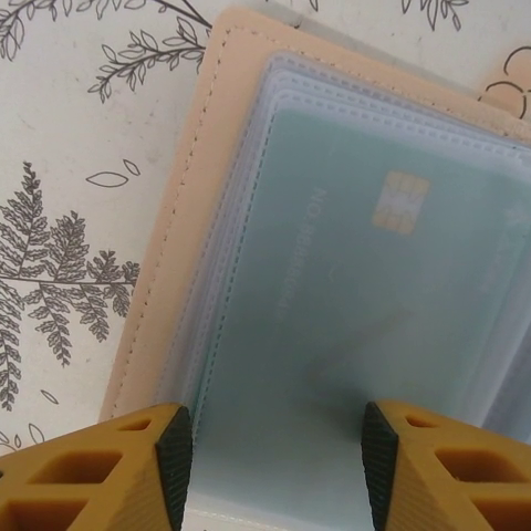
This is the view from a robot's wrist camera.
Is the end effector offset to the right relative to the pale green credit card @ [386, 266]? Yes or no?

no

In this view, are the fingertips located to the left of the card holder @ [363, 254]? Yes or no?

yes

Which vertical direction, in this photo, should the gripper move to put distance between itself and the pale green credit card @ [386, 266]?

down

